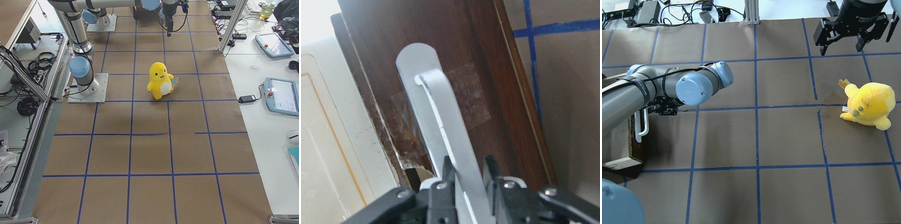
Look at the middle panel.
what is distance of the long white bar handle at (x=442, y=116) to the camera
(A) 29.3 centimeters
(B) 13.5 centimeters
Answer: (B)
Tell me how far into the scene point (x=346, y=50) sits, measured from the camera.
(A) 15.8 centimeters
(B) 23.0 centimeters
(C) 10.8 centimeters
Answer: (B)
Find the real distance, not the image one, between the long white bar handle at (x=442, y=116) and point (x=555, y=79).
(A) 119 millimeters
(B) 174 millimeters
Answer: (B)
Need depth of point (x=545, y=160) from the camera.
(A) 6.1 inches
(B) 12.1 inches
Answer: (B)
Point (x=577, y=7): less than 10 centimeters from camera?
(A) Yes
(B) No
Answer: (B)
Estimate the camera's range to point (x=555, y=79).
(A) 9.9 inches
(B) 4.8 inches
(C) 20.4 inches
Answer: (A)
